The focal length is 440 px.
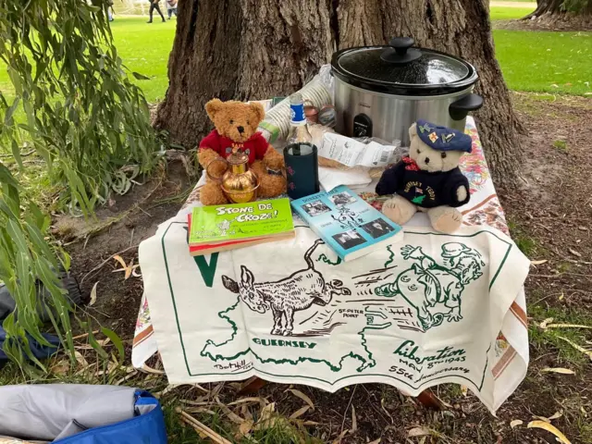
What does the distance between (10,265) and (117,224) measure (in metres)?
1.19

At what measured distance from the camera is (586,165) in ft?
9.02

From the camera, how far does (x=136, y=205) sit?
2.43 meters

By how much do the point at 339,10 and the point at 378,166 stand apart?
983 millimetres

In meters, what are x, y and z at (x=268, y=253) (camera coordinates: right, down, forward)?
(-0.06, 0.07, 1.02)

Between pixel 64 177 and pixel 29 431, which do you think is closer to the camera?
pixel 29 431

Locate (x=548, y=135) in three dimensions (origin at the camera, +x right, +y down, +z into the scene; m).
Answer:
(1.80, -0.61, 3.12)

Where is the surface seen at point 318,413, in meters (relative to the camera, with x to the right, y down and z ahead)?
(0.08, 0.66, 1.52)

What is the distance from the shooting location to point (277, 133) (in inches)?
52.8

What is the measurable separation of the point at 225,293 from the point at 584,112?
3680mm

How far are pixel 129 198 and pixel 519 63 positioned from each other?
5.37 m

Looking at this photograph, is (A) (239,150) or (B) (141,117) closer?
(A) (239,150)

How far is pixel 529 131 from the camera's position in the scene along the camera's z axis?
3162 millimetres

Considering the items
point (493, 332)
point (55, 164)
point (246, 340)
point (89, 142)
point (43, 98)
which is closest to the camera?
point (493, 332)

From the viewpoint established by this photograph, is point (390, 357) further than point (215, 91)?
No

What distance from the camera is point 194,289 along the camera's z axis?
1.09 metres

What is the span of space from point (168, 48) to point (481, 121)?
24.7 ft

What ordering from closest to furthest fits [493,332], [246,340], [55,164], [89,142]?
[493,332] < [246,340] < [89,142] < [55,164]

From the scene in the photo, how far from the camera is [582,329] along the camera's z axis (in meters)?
1.78

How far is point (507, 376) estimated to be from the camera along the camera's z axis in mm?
1098

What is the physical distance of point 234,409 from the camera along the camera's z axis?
1541mm

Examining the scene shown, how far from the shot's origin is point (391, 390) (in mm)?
1570

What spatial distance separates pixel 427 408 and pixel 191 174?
174 cm
